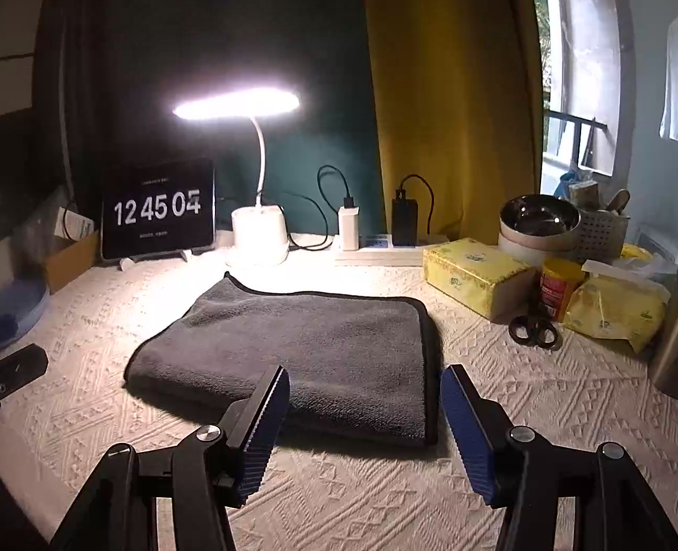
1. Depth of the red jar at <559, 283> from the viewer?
311 mm
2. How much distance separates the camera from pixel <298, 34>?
412 mm
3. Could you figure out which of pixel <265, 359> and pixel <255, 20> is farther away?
Pixel <255, 20>
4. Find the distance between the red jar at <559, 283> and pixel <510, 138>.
241 mm
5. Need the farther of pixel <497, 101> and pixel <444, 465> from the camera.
Pixel <497, 101>
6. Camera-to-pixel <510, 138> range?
410 mm
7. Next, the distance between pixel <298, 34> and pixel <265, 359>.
478 mm
